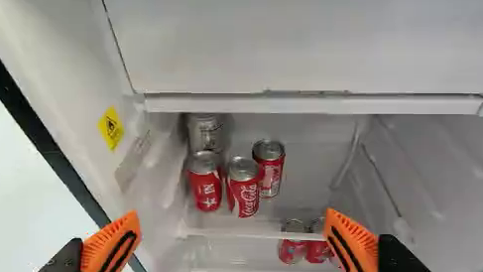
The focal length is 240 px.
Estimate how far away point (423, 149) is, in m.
0.358
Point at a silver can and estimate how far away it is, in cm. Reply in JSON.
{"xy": [205, 133], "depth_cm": 40.3}
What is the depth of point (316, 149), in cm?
59.2
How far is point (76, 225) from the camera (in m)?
0.865
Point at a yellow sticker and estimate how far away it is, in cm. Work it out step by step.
Pixel: (111, 128)
Endpoints: (104, 113), (118, 142)
Apparent size = √((118 - 104)² + (142 - 113)²) = 32 px
Real size ≈ 3.1 cm
Depth = focal length × real size / apparent size = 240 × 3.1 / 32 = 23.2 cm
